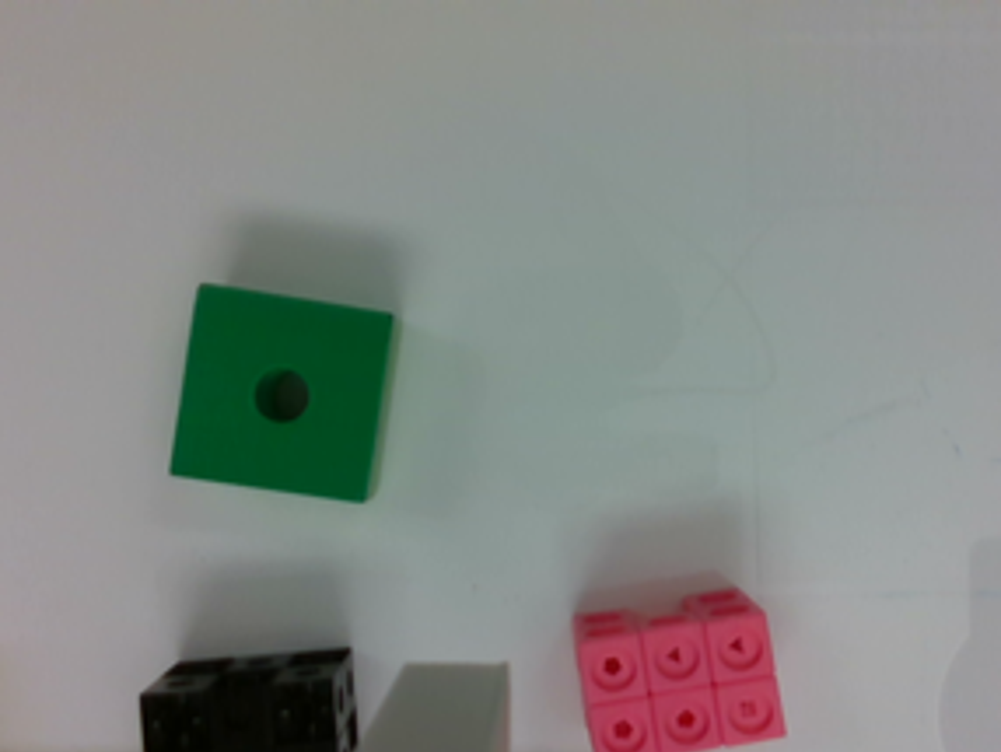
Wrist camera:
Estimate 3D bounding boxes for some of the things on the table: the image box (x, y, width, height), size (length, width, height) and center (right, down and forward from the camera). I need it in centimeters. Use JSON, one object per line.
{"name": "black cube block", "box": [273, 651, 81, 98], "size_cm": [2.4, 2.1, 3.3], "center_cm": [-5.6, 9.9, 33.6]}
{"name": "pink cube block", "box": [574, 612, 74, 95], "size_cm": [2.3, 1.9, 3.6], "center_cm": [3.3, 8.7, 33.4]}
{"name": "pink cube block", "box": [682, 588, 92, 98], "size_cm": [2.3, 2.0, 3.6], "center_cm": [7.1, 8.0, 33.3]}
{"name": "green block with hole", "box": [172, 283, 224, 217], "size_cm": [6.0, 5.8, 2.8], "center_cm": [-6.4, 0.6, 34.1]}

